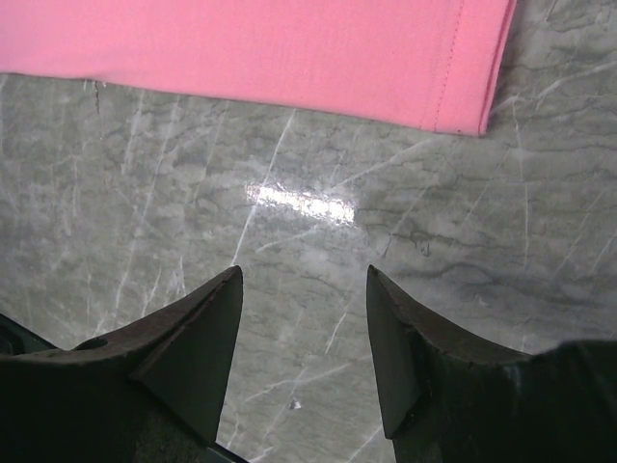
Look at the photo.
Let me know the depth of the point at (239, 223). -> The point at (239, 223) has a depth from the camera of 226 millimetres.
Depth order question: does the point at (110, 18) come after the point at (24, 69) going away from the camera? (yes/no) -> No.
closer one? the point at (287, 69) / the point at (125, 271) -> Measured from the camera, the closer of the point at (287, 69) and the point at (125, 271) is the point at (287, 69).
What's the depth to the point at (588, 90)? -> The scene depth at the point at (588, 90) is 135 millimetres.
